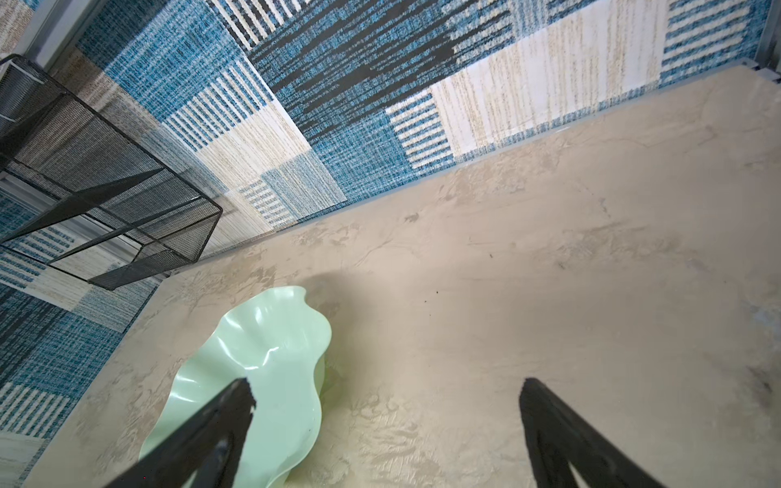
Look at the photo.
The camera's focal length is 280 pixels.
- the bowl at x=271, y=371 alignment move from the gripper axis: Left 14.2 centimetres and down 20.6 centimetres.
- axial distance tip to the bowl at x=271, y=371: 17.9 centimetres.
